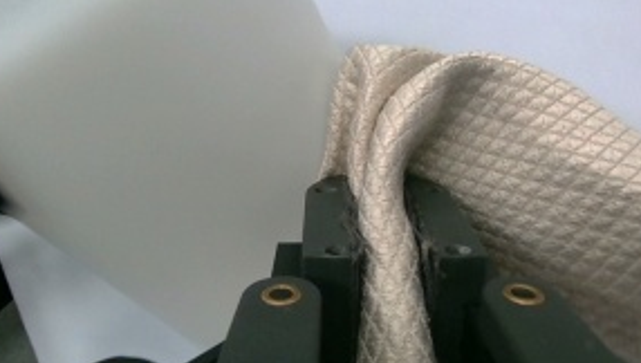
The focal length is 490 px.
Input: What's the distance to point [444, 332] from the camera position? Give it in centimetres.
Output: 7.5
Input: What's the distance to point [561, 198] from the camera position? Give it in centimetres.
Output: 8.7
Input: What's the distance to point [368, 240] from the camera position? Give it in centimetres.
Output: 8.3
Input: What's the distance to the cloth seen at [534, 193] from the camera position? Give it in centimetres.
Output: 9.0
